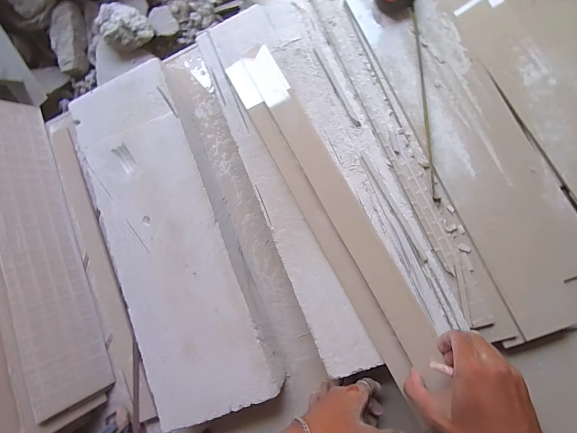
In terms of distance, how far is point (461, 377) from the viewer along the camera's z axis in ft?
1.066

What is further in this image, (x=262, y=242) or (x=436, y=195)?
(x=262, y=242)

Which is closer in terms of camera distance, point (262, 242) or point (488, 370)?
point (488, 370)

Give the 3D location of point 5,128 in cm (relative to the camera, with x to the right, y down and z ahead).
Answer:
(-55.2, -17.2, 58.0)

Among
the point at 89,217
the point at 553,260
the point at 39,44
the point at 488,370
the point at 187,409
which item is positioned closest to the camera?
the point at 488,370

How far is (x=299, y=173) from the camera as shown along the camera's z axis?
0.455 meters

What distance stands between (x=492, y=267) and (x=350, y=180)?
23.6 cm

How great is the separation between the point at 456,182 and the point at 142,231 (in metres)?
0.501

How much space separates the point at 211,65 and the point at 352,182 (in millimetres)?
311

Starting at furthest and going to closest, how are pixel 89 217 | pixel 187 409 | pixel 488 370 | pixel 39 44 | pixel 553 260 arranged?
1. pixel 39 44
2. pixel 89 217
3. pixel 187 409
4. pixel 553 260
5. pixel 488 370

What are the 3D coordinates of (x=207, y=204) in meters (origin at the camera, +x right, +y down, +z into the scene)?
(-0.132, -0.020, 0.498)

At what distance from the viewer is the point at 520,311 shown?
1.411 feet

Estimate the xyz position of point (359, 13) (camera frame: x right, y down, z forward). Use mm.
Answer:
(117, -340, 495)

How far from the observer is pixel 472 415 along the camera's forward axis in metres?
0.314

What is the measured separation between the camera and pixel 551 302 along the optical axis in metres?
0.424

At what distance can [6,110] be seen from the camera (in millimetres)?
594

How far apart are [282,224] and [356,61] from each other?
0.964ft

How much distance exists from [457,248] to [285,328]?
29.9cm

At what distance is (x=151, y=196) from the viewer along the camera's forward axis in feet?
1.700

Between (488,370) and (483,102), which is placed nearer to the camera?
(488,370)

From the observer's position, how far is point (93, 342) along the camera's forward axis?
567mm

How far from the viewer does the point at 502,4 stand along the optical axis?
0.475m

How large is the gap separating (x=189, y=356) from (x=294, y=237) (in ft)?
0.816
